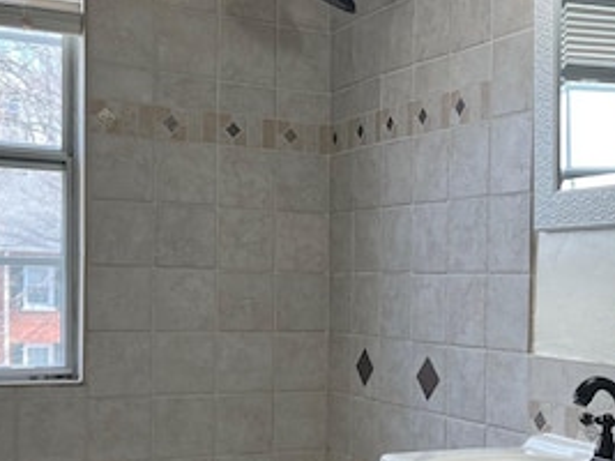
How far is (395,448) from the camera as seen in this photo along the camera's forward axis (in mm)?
2753

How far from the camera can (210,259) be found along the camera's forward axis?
3.00 metres

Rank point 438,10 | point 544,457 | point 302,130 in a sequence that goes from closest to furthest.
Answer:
point 544,457 → point 438,10 → point 302,130

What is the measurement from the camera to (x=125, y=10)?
9.67ft

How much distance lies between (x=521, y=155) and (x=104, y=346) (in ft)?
4.14

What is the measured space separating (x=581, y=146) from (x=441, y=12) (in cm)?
68

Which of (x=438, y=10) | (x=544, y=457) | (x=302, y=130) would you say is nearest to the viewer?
(x=544, y=457)

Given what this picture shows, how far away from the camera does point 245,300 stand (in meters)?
3.03

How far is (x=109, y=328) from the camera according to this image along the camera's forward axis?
2891 millimetres

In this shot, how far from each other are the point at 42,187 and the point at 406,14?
1.06 meters

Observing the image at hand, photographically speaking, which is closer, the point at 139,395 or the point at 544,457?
the point at 544,457

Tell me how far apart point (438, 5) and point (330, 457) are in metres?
1.33

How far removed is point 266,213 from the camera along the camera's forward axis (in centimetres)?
307

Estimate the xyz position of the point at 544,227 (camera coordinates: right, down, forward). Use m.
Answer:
(0.49, -0.01, 2.15)

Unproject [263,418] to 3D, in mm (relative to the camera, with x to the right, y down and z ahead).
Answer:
(-124, 540, 3042)

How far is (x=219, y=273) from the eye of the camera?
301 centimetres

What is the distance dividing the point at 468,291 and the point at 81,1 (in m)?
1.29

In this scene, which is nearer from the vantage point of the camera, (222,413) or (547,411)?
(547,411)

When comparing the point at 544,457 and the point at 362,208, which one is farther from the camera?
the point at 362,208

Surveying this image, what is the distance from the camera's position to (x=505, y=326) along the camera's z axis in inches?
90.4

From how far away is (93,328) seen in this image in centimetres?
288

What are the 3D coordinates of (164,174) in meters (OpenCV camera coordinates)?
(-0.38, -0.15, 2.96)

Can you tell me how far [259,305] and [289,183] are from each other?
36 cm
